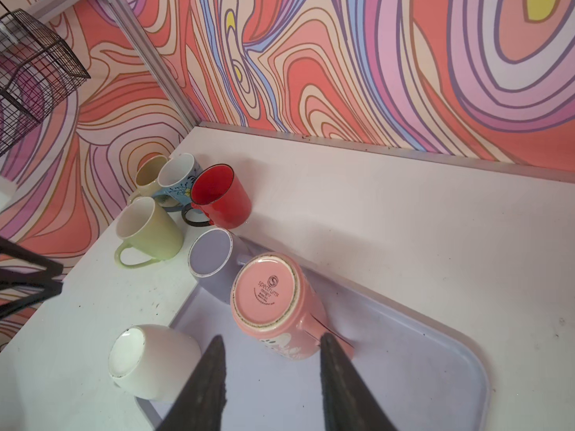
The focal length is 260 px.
From the camera's perspective, should a hand pushing the lilac mug near (219, 251) sideways toward the gripper start on its right or left side?
left

After swapping the pink mug near (276, 305) with the white mug near (154, 357), is the white mug near (154, 357) on the right or left side of the pink mug near (276, 305), as seen by the camera?
right

A speaker who always confuses left and right asks for 'the left one' of the pink mug near (276, 305) and the beige mug near (148, 232) in this picture. Which do they actually want, the pink mug near (276, 305) or the beige mug near (148, 232)?
the pink mug

Suppose a check flags an error unless the lilac mug near (219, 251) sits right of the gripper from the camera's view. Would the check pass?
no

If the photo were rotated 180 degrees, which side would the beige mug near (148, 232) end up on, right or left?
right

If the pink mug near (276, 305) were moved to exactly where the beige mug near (148, 232) is, would it look smaller in the photo?
yes

